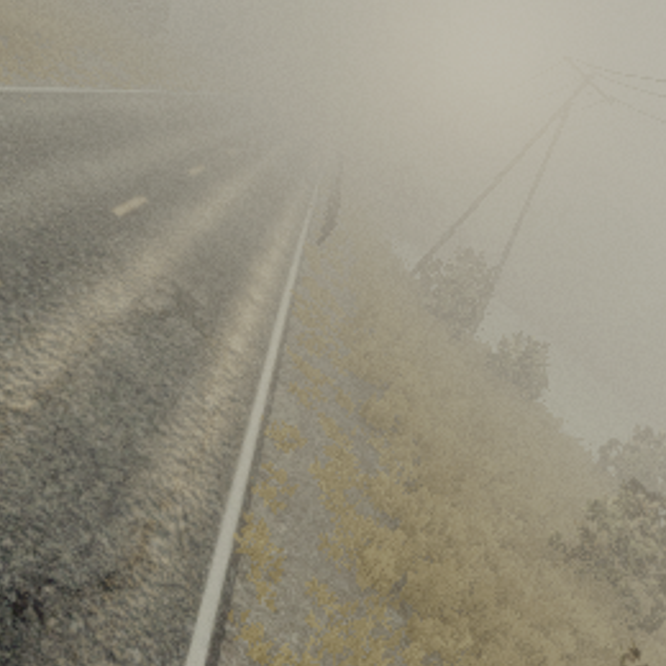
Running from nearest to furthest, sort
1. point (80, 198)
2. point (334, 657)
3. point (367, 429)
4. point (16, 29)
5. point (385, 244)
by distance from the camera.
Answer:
point (334, 657) → point (80, 198) → point (367, 429) → point (16, 29) → point (385, 244)

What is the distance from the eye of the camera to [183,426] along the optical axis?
10.7 metres

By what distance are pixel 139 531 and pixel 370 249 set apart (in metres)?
25.2

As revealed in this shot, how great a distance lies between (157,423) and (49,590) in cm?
328

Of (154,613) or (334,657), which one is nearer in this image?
(154,613)

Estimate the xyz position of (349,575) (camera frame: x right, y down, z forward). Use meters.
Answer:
(0.32, 2.79, 10.94)

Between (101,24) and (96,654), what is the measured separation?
107ft

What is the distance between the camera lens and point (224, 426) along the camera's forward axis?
1152 centimetres

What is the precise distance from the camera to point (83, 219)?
14.1 meters

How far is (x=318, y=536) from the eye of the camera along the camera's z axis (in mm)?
11168

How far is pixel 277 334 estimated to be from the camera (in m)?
16.4

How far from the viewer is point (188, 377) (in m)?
11.9

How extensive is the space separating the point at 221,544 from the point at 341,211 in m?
32.6

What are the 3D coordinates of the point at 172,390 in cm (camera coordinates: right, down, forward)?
(-190, 59, 1128)

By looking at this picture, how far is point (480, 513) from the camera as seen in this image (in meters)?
15.3

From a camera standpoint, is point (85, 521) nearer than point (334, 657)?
Yes

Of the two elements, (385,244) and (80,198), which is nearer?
(80,198)

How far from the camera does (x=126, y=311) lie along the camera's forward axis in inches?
482

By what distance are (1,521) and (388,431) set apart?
9736 millimetres

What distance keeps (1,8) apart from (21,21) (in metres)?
0.61

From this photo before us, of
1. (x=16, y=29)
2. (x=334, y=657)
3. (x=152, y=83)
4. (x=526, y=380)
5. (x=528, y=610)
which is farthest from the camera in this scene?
(x=152, y=83)
